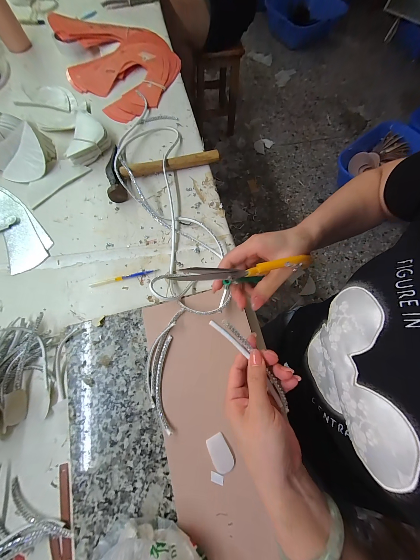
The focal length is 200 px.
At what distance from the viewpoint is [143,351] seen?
305mm

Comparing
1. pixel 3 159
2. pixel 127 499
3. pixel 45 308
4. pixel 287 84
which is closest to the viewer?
pixel 127 499

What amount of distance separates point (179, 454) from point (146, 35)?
980 mm

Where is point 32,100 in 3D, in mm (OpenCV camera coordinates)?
(-436, -439, 498)

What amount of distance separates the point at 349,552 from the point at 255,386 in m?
0.151

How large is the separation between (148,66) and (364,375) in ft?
2.617

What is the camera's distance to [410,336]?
16.2 cm

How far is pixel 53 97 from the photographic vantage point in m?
0.506

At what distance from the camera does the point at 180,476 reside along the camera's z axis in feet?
0.848

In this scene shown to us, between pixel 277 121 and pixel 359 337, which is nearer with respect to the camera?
pixel 359 337

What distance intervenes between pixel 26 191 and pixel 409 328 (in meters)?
0.633

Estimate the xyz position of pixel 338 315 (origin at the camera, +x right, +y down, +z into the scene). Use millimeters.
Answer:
(135, 37, 214)

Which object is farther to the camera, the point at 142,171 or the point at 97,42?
the point at 97,42

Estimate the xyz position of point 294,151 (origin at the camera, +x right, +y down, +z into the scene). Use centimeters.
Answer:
(59.8, -90.6, 143.4)

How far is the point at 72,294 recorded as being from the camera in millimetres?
356

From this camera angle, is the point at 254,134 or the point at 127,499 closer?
the point at 127,499

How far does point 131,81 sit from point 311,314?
73.7 cm

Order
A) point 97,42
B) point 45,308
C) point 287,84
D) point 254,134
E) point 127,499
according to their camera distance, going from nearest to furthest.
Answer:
point 127,499 → point 45,308 → point 97,42 → point 254,134 → point 287,84

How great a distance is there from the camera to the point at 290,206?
4.231 ft

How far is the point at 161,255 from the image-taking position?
38.0 cm

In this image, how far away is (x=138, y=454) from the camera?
0.266 metres

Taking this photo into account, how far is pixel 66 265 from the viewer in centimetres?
37.1

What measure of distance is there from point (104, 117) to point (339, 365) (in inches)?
26.82
